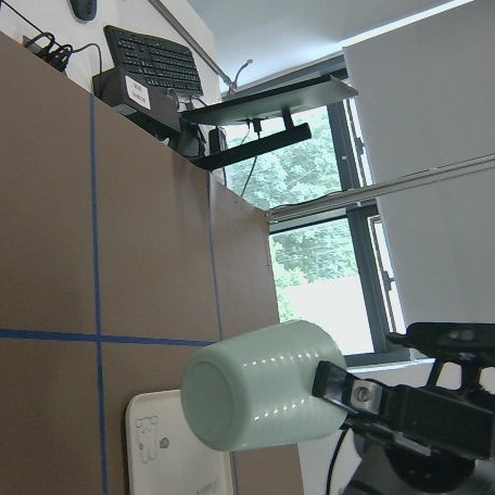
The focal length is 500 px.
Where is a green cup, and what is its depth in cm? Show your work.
Position in the image: (248, 400)
Endpoints: (254, 331), (274, 445)
Span in the image = √((274 − 254)² + (445 − 331)²) = 116 px
Real span ≈ 7.2 cm
Distance from the camera = focal length × real span / span in the image = 500 × 7.2 / 116 = 31.0 cm
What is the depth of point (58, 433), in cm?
61.6
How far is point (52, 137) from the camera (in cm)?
72.1
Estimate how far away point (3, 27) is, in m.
0.813
